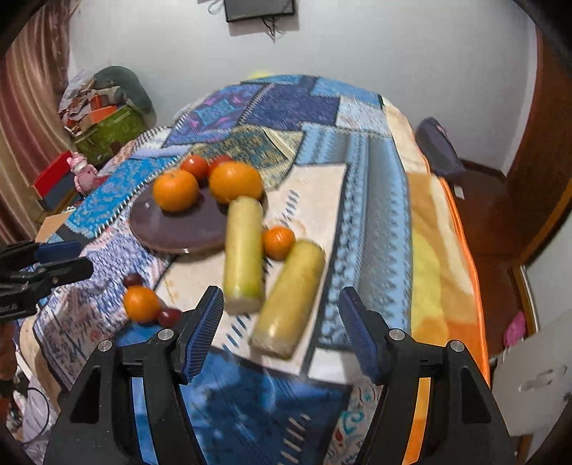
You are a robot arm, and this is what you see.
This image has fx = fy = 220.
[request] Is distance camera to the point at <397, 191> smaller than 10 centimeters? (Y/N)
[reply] N
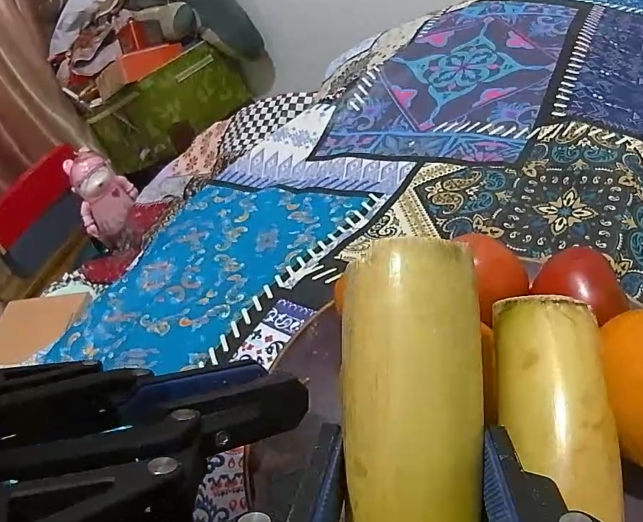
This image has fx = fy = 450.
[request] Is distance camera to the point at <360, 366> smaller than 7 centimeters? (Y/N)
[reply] N
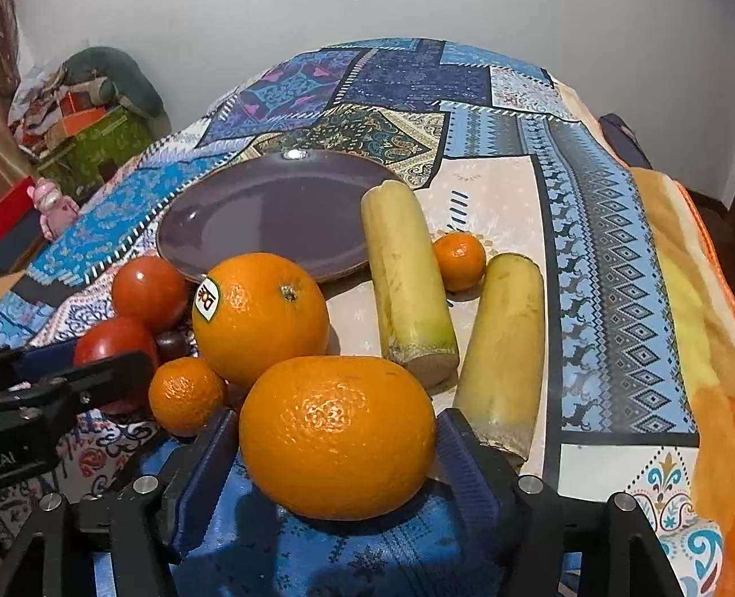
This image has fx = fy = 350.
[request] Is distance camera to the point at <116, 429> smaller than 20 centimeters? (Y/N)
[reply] Y
